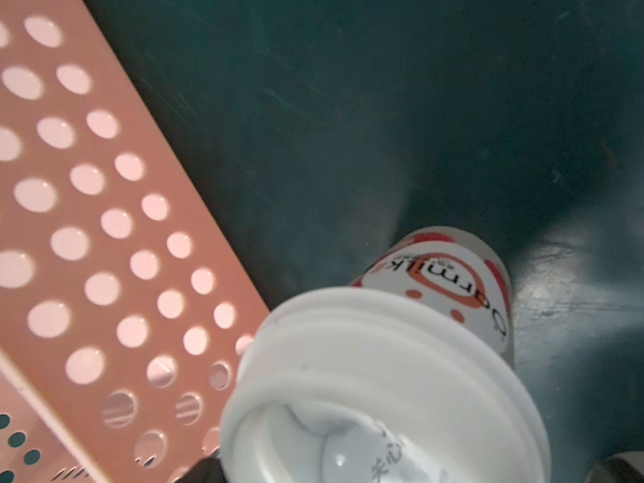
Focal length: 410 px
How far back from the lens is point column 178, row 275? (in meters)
Around 0.150 m
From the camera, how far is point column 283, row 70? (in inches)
Around 5.5 in
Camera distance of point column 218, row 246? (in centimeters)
Around 16.8 cm
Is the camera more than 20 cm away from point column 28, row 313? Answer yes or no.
No
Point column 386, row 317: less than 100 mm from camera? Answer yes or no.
Yes
